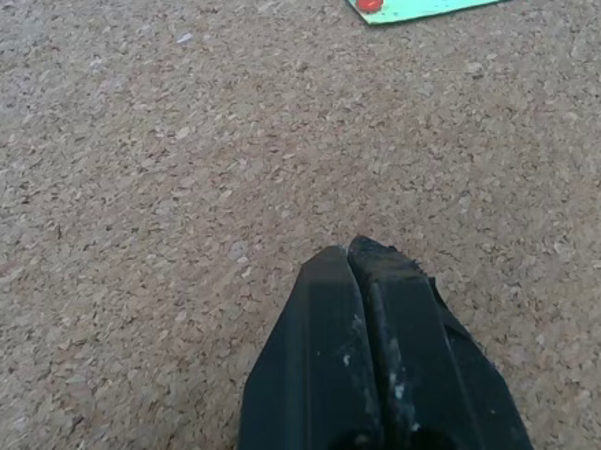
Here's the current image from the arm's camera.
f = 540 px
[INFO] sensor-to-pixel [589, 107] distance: 5.0 inches
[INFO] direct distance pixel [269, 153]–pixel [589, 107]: 3.1 inches
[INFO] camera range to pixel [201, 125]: 5.0 inches
